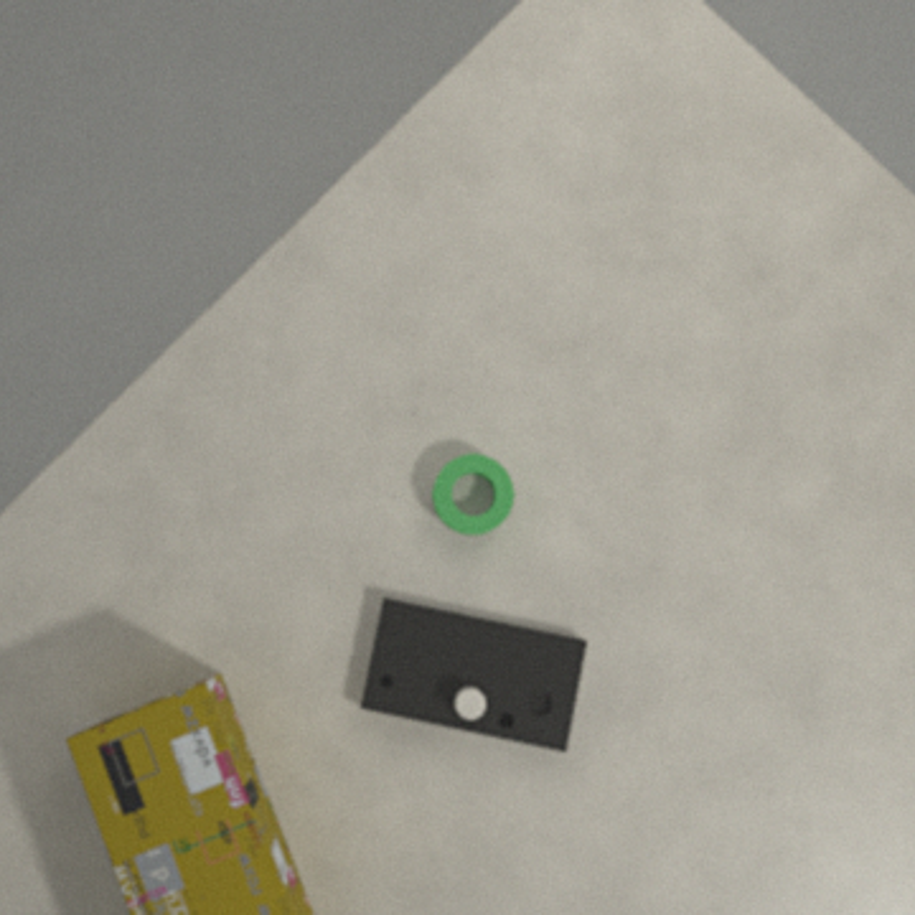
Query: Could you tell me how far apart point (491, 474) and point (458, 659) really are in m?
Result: 0.14
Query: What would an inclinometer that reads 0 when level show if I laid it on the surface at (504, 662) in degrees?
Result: 0
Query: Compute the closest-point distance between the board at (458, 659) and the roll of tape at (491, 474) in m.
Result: 0.06
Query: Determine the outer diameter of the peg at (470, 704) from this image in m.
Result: 0.02
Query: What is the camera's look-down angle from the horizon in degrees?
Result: 83
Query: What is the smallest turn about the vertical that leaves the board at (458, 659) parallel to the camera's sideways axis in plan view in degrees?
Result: 11
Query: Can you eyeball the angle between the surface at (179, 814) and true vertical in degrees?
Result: 90
